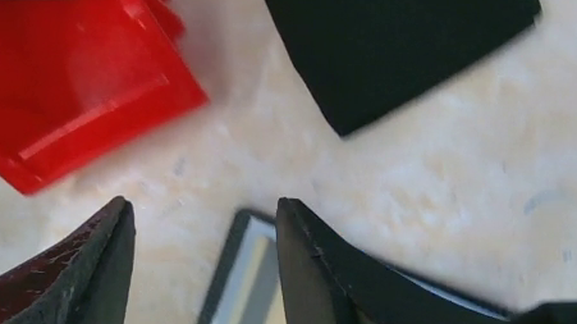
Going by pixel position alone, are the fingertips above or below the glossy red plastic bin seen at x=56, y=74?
Below
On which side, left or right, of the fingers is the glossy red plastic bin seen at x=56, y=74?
Left
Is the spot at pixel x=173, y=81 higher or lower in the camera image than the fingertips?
Higher
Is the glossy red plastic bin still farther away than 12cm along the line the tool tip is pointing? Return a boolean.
True
